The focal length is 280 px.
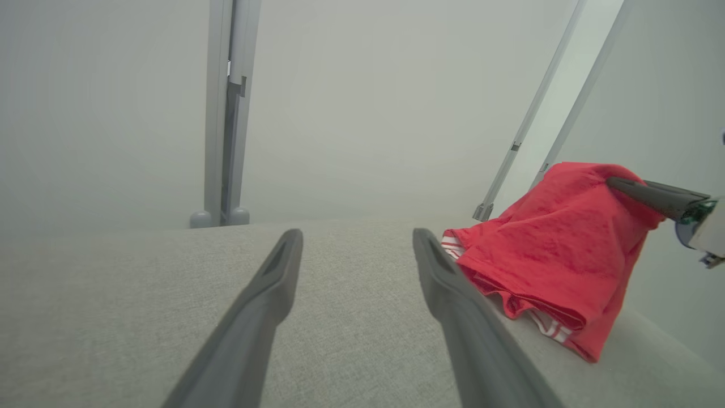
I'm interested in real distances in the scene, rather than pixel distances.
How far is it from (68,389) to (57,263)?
0.409 ft

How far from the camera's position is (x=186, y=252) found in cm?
25.2

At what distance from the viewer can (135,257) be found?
230mm

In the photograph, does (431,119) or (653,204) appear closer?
(653,204)

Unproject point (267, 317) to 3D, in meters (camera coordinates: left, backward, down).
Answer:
(0.024, -0.071, 0.025)

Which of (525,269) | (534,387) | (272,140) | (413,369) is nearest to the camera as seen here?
(534,387)

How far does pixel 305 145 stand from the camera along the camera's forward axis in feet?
2.00

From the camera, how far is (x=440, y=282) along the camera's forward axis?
0.256ft

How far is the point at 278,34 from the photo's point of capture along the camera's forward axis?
47.5 centimetres

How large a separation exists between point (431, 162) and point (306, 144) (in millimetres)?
418

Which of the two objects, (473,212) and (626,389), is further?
(473,212)

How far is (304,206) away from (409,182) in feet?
1.12

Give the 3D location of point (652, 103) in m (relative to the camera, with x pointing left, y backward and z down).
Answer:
(-0.765, -0.690, -0.301)

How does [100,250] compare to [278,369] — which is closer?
[278,369]

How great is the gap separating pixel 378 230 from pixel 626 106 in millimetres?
856

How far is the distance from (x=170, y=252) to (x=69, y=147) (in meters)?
0.33

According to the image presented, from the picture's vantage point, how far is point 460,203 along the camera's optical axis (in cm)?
107.0

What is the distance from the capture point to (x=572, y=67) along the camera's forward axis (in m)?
0.86

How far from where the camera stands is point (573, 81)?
0.86 meters

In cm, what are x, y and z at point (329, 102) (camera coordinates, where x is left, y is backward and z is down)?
(6.8, -58.7, -24.4)

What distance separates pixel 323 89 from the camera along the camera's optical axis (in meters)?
0.57

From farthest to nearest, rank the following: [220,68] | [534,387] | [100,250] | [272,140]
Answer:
[272,140]
[220,68]
[100,250]
[534,387]

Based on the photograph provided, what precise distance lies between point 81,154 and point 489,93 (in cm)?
96.2
